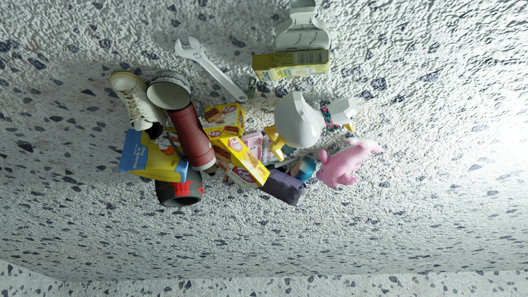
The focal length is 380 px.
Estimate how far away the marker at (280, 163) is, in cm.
135.8
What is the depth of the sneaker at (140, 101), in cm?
105.3
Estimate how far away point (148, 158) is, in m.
1.148
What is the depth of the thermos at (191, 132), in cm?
111.2
